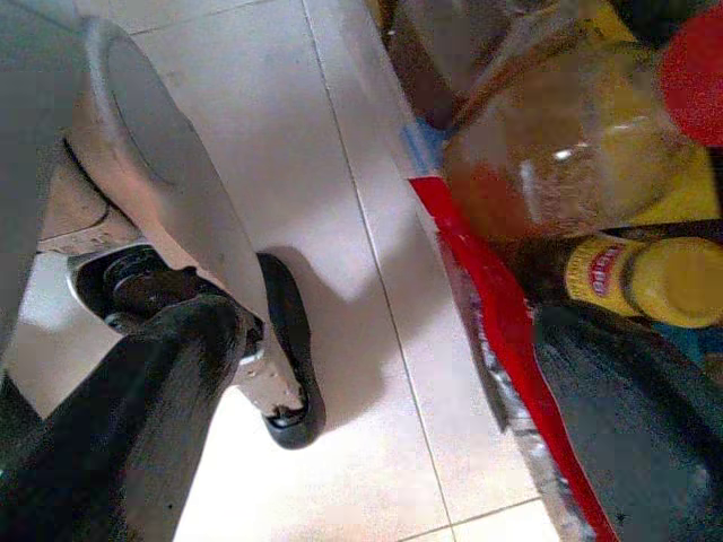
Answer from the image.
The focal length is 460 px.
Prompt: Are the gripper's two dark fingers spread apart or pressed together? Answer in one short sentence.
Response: The gripper's two dark fingers are spread apart.

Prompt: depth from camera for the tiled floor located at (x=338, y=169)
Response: about 56.9 cm

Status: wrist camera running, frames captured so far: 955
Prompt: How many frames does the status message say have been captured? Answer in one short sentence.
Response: The status message says 955 frames have been captured.

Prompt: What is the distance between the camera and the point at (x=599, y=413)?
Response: about 7.6 cm

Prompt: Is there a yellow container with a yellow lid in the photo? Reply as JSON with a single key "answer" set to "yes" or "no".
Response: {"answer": "yes"}

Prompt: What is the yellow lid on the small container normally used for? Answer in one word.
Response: Closing

